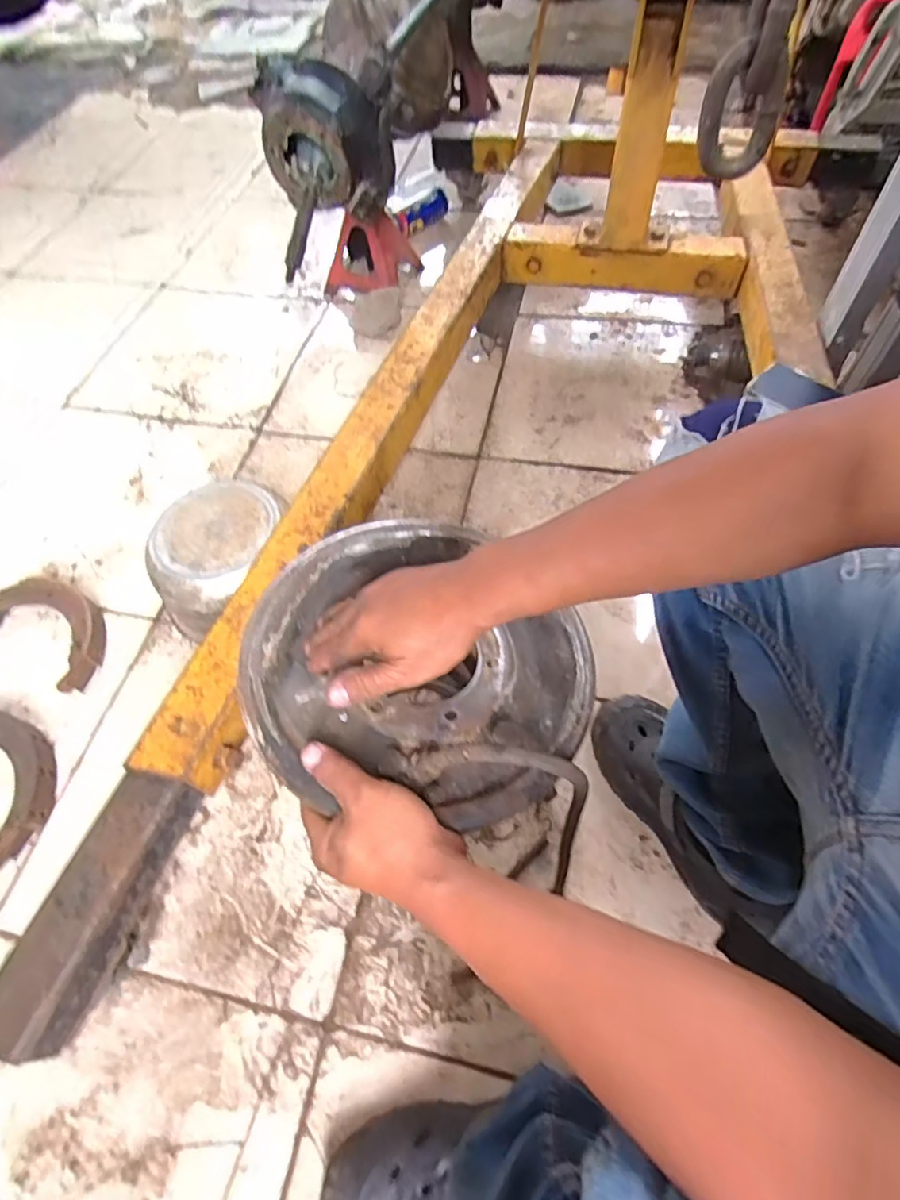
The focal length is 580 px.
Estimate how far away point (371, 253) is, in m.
1.176
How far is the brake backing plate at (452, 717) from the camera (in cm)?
45.5
